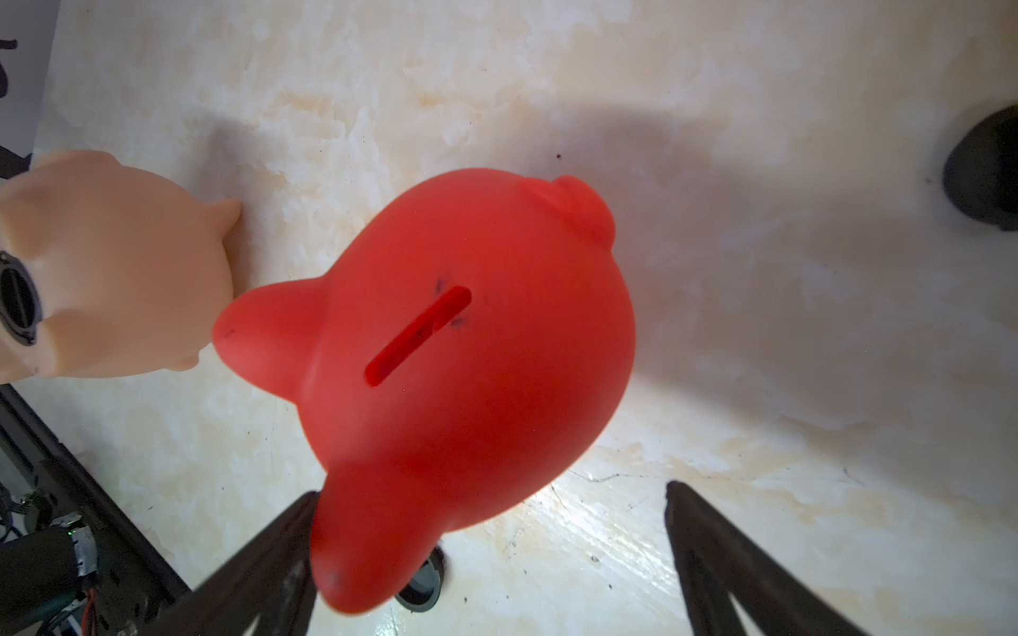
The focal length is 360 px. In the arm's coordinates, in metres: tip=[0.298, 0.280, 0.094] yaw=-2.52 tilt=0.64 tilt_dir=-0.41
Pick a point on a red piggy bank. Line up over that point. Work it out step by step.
Red piggy bank: at (447, 359)
Where the gripper would land: (498, 509)
Error right in the picture ≈ -0.006 m
Error up in the picture ≈ 0.038 m
Picture right, in the arm's axes = (cos(yaw), sin(yaw)) = (cos(-2.52), sin(-2.52)) = (-0.813, -0.582)
Picture up, in the arm's axes = (-sin(yaw), cos(yaw)) = (0.582, -0.813)
Move = error right · picture right + error up · picture up = -0.006 · (-0.813, -0.582) + 0.038 · (0.582, -0.813) = (0.027, -0.027) m
Target = tip + move = (0.298, 0.280) + (0.027, -0.027) = (0.325, 0.253) m
Distance to move = √(0.027² + (-0.027)²) = 0.038 m
Lined up to begin with (within 0.02 m)? 0.038 ≥ 0.02, so no
